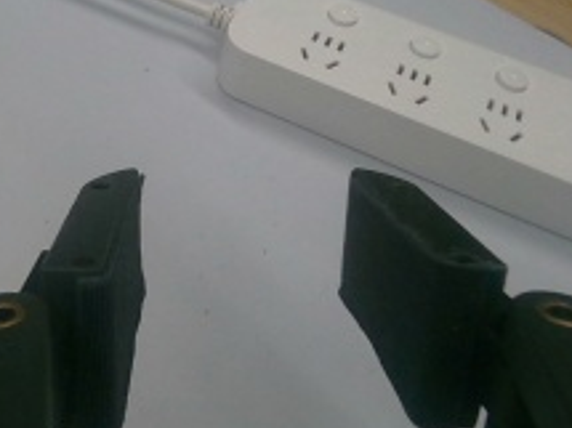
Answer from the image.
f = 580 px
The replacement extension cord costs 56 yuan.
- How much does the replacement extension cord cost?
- It costs 56 yuan.
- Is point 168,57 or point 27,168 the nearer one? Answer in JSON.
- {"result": "point 27,168"}
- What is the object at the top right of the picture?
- A white power strip
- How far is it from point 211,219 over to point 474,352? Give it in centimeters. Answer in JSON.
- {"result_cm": 16.9}
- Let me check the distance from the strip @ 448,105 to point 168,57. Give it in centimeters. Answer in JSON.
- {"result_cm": 13.5}
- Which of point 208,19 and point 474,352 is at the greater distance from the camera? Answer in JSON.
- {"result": "point 208,19"}
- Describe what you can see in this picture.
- Two dark gripper fingers are held open above a pale surface, with a white power strip with sockets and round buttons lying beyond them.
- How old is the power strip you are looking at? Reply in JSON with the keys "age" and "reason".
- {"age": null, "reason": "The photo can't show how old the power strip is."}
